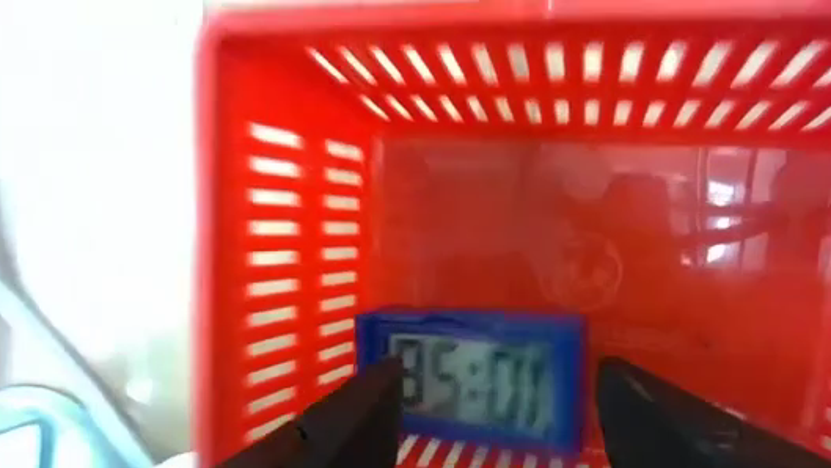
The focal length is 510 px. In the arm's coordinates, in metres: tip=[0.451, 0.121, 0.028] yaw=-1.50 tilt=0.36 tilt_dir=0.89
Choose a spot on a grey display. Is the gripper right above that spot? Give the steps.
Grey display: at (478, 377)
Spot straight below the gripper: (522, 352)
Gap right in the picture: about -0.013 m
Gap up in the picture: about -0.008 m
Picture right, in the arm's axes = (cos(yaw), sin(yaw)) = (cos(-1.50), sin(-1.50)) = (0.071, -0.997)
Picture up, in the arm's axes = (-sin(yaw), cos(yaw)) = (0.997, 0.071)
Move = gap right * picture right + gap up * picture up = -0.013 * (0.071, -0.997) + (-0.008) * (0.997, 0.071) = (-0.009, 0.012) m
Goal = tip + move = (0.451, 0.121) + (-0.009, 0.012) = (0.442, 0.133) m
Distance to move = sqrt((-0.009)^2 + 0.012^2) = 0.015 m
Lined up (within 0.02 m)? 0.015 < 0.02, so yes
